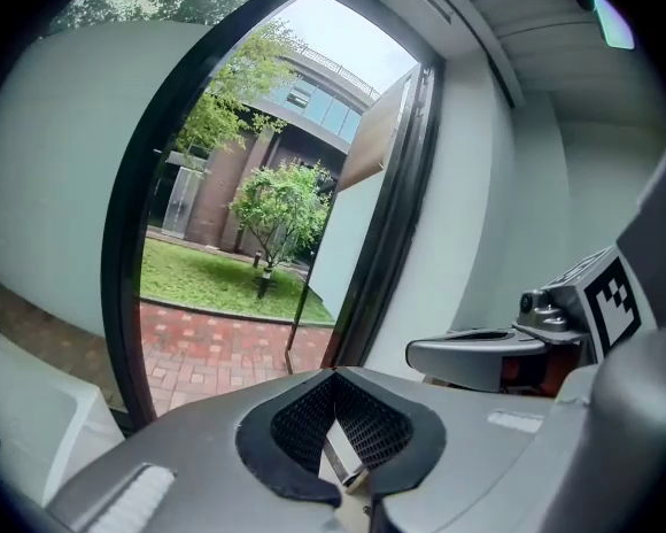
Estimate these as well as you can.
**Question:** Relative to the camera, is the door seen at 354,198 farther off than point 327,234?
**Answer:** nope

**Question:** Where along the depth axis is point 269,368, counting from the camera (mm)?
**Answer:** approx. 1321 mm

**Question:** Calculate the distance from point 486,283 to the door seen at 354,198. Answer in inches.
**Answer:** approx. 32.4 in

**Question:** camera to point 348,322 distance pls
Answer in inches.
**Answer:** approx. 29.4 in

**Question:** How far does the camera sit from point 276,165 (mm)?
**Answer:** approx. 5935 mm

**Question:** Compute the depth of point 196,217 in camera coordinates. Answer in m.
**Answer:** approx. 5.236 m

